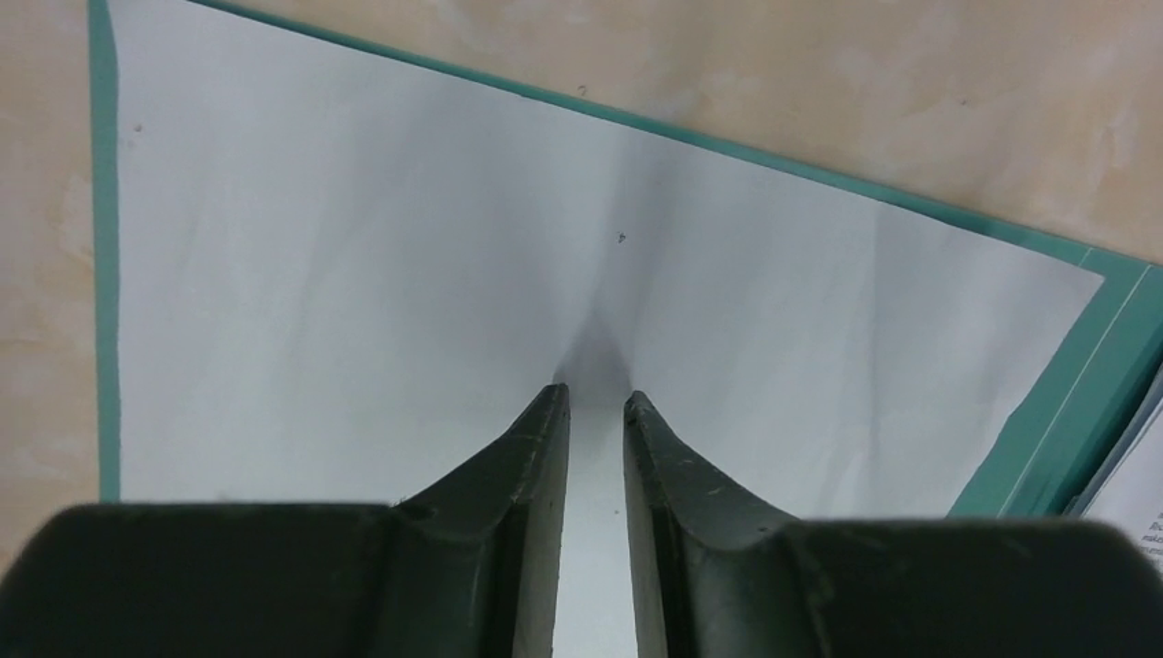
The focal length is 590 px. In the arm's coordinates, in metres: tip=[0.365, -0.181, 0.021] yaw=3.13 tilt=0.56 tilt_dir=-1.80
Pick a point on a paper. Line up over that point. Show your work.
Paper: pixel (417, 243)
Spot straight below the gripper: (589, 400)
Error right in the picture ≈ -0.038 m
Error up in the picture ≈ 0.042 m
Picture right, in the arm's axes = (cos(yaw), sin(yaw)) = (cos(3.13), sin(3.13)) = (-1.000, 0.012)
Picture up, in the arm's axes = (-sin(yaw), cos(yaw)) = (-0.012, -1.000)
Move = error right · picture right + error up · picture up = -0.038 · (-1.000, 0.012) + 0.042 · (-0.012, -1.000) = (0.037, -0.042) m
Goal = tip + move = (0.365, -0.181) + (0.037, -0.042) = (0.402, -0.223) m
Distance to move = √(0.037² + (-0.042)²) = 0.056 m
Lined up before moving (within 0.02 m)? 0.056 ≥ 0.02, so no
